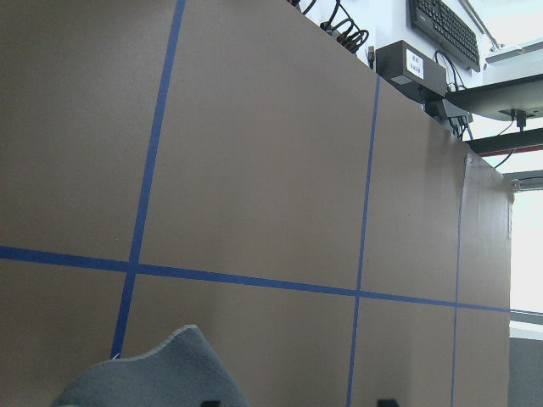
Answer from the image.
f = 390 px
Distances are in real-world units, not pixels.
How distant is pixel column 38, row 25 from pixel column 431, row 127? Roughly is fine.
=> 767 millimetres
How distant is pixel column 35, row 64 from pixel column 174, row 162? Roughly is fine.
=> 153 millimetres
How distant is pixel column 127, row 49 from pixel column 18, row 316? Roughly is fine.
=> 269 millimetres
